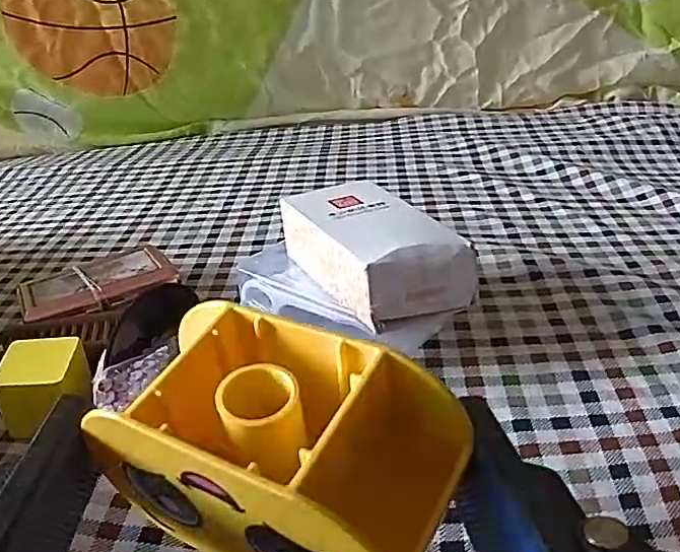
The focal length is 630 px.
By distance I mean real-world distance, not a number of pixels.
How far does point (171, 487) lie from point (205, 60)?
461mm

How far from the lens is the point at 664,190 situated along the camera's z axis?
35.4cm

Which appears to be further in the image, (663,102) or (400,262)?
(663,102)

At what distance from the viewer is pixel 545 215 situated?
0.346 metres

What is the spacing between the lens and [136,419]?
0.091 meters

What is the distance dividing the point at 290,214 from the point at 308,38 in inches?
12.09

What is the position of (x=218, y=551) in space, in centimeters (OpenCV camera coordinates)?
(-2.1, 5.0, 10.4)

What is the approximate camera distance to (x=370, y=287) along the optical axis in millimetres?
190

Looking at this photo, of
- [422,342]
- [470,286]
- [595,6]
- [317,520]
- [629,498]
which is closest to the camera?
[317,520]

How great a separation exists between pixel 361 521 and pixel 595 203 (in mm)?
326

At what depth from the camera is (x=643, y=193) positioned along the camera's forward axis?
0.360 metres

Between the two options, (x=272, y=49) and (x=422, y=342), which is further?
(x=272, y=49)

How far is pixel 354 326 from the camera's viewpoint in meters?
0.223

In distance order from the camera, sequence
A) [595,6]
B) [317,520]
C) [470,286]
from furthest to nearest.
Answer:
[595,6] > [470,286] > [317,520]

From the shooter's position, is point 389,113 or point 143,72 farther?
point 389,113

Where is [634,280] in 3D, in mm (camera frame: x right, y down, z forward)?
(139, 4, 270)

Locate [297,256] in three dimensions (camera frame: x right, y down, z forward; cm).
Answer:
(-1.7, -0.8, 24.7)

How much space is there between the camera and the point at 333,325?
0.229 metres

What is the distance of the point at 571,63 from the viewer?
51.2 centimetres

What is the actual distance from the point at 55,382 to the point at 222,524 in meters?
0.121

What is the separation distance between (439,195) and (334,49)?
19.3cm

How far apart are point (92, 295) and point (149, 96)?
30.4 centimetres

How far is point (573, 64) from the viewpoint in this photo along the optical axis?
51.2 centimetres
